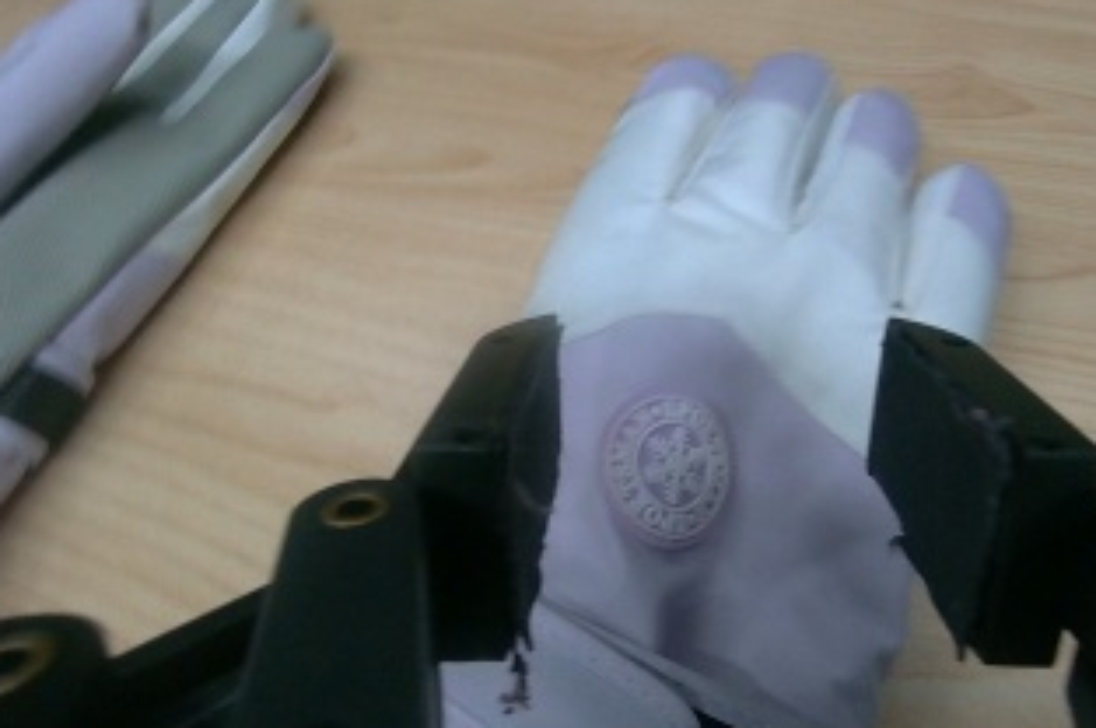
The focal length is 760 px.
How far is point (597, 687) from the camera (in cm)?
10.5
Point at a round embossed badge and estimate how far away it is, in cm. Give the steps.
Pixel: (667, 456)
Endpoints: (607, 470), (730, 470)
Apparent size = 730 - 607 = 123 px
Real size ≈ 2.2 cm
Depth = focal length × real size / apparent size = 760 × 2.2 / 123 = 13.6 cm
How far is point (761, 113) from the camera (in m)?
0.197
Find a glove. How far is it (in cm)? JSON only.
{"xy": [744, 250], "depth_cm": 17.1}
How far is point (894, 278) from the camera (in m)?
0.171
